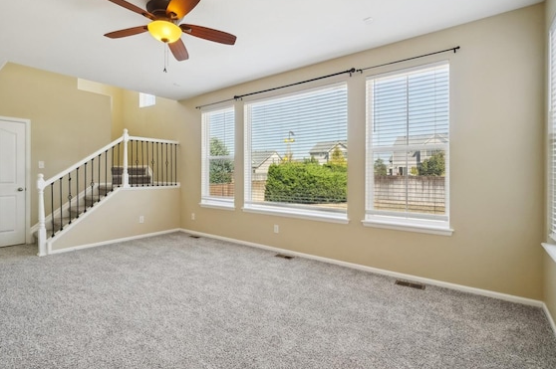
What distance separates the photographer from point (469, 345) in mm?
2100

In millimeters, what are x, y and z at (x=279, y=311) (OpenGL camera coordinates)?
(8, -1091, -2566)

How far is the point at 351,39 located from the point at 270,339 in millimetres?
3079

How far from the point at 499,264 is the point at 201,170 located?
4603mm

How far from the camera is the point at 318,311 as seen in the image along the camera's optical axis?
8.45ft

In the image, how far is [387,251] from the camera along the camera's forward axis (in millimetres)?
3487

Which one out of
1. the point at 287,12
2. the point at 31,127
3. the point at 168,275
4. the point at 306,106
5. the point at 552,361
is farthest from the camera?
the point at 31,127

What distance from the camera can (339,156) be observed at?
3890 mm

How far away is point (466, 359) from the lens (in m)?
1.95

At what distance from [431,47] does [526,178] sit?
5.17ft

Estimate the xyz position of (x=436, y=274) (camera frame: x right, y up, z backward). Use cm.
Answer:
(166, -94, -319)

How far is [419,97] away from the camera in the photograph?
326 cm

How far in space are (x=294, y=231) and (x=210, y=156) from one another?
2.28 m

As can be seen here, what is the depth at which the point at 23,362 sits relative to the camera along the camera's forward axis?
1.80 metres

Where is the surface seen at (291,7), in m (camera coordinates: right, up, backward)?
(0.12, 1.59, -2.66)

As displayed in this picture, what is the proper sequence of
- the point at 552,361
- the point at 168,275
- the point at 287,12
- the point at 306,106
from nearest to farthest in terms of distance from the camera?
1. the point at 552,361
2. the point at 287,12
3. the point at 168,275
4. the point at 306,106

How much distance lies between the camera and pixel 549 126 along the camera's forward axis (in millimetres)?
2514

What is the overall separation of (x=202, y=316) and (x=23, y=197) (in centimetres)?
446

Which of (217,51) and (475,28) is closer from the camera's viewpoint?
(475,28)

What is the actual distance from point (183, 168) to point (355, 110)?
146 inches

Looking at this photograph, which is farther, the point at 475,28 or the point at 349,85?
the point at 349,85

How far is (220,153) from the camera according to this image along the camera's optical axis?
5.38 metres

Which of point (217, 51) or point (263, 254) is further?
point (263, 254)
